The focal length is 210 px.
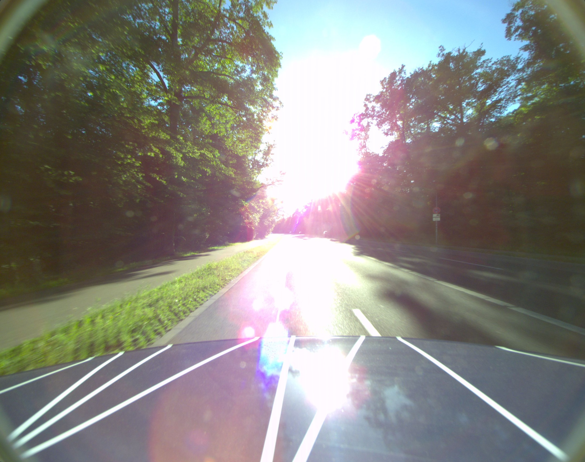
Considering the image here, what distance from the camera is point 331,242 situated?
2660 cm

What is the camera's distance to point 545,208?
13315 mm

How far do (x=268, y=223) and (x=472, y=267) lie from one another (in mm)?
49717

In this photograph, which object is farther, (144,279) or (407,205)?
(407,205)

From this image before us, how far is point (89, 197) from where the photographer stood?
10.2 metres

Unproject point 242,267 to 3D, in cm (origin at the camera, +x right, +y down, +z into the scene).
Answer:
(-240, 160, 960)

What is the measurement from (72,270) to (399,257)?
48.8 feet

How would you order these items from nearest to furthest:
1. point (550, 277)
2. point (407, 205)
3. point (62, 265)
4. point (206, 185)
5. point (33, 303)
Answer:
1. point (33, 303)
2. point (550, 277)
3. point (62, 265)
4. point (206, 185)
5. point (407, 205)

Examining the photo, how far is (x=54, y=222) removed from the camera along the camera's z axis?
7.62 meters

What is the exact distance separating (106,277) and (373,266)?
10.8m

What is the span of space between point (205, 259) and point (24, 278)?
7310mm

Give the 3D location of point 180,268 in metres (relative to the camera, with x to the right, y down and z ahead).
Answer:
(-5.45, 1.68, 9.90)

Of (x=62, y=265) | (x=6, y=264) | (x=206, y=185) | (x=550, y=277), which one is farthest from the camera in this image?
(x=206, y=185)

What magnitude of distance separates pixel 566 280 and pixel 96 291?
13.8 m

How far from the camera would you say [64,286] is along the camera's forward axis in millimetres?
6472

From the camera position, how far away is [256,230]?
4168 centimetres

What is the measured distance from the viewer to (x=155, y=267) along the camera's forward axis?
33.3 feet

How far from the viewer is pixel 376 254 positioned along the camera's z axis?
43.5ft

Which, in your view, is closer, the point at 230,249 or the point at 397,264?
the point at 397,264

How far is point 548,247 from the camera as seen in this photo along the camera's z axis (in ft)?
41.6

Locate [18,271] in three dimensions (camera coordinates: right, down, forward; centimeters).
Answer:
(-799, 111, 596)

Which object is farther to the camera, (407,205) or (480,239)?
(407,205)

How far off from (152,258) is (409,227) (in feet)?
106
